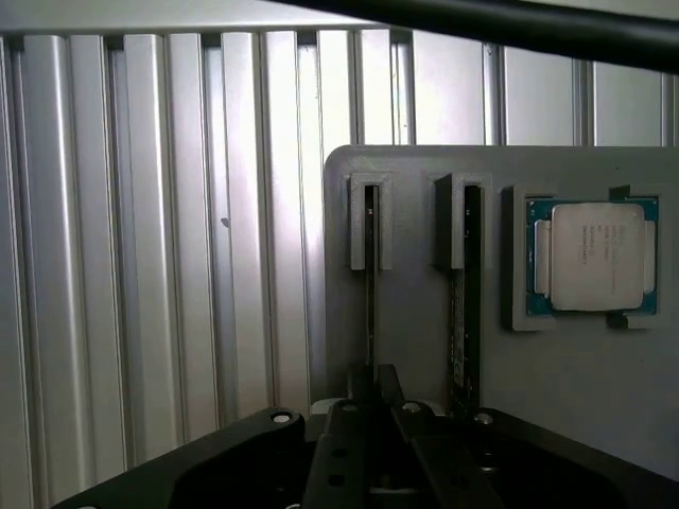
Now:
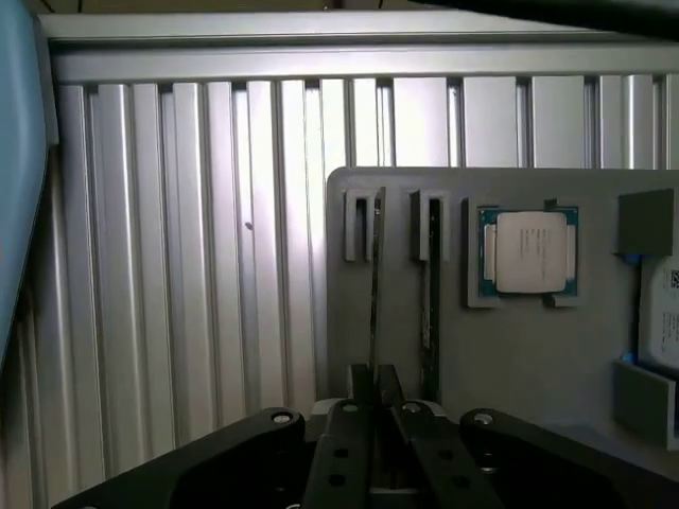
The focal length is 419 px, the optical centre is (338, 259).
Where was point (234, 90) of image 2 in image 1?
[206, 46]
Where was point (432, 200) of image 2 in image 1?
[468, 188]
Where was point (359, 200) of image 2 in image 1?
[368, 188]
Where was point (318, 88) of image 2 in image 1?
[315, 43]
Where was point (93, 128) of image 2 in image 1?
[20, 93]
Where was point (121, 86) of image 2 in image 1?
[54, 38]
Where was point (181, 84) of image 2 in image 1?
[135, 36]
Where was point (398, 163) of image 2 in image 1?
[418, 141]
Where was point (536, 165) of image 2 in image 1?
[596, 143]
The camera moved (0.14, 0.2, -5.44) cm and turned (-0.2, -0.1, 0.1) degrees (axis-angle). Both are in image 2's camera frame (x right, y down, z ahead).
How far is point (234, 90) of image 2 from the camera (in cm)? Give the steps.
In image 1: (206, 46)
Lens distortion: small
Corrected for the turn = (206, 46) rotated by (0.2, 0.1, -0.1) degrees = (206, 45)
Disparity in y = 45 - 90 = -45 px
Pixels from centre = 45 - 259 = -214 px
Depth = (focal length · move down - pixels from centre · move ahead) / disparity = (419 · 0.2 - (-214) · (-5.44)) / (-45) = (83.8 - 1164.16) / (-45) = -1080.36 / (-45) = 24.0 cm
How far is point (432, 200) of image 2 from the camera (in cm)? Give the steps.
In image 1: (468, 188)
Lens distortion: small
Corrected for the turn = (468, 188) rotated by (0.2, 0.1, -0.1) degrees = (469, 186)
Disparity in x = 469 - 432 = 37 px
Pixels from centre = 469 - 338 = 131 px
Depth = (focal length · move right - pixels from centre · move ahead) / disparity = (419 · 0.14 - 131 · (-5.44)) / 37 = (58.66 - (-712.64)) / 37 = 771.3 / 37 = 20.8 cm
